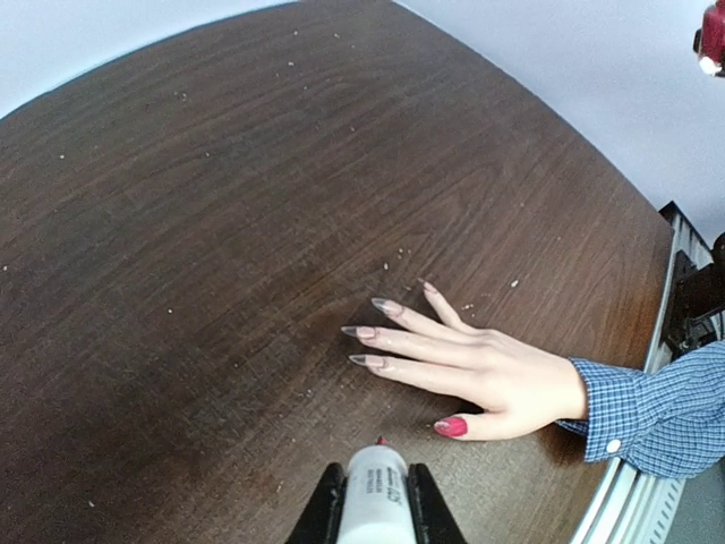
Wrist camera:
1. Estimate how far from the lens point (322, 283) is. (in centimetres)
About 28.6 cm.
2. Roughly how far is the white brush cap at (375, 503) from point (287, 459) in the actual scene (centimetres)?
About 17.6 cm.
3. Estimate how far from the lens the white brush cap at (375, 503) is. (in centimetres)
About 7.1 cm.
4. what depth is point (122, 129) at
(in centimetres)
About 30.1 cm.
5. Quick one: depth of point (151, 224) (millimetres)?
About 268 mm.
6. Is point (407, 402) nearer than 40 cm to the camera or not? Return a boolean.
True
